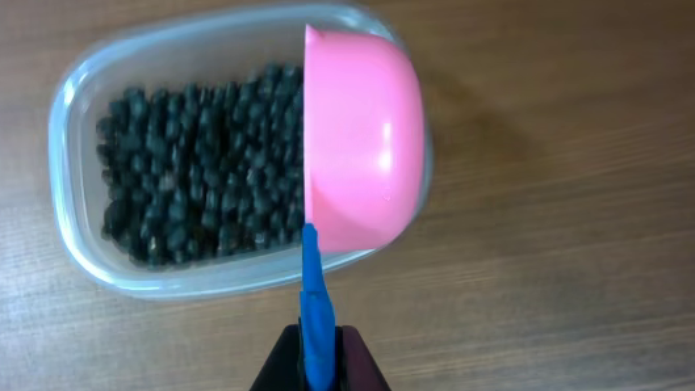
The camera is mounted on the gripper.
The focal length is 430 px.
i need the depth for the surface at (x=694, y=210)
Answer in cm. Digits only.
26.2

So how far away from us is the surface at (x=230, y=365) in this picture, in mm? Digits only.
229

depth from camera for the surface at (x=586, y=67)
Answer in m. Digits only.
0.278

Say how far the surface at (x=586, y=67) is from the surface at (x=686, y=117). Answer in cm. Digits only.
6.7

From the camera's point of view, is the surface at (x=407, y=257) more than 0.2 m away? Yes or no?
Yes.

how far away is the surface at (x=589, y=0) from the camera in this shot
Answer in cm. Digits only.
28.8

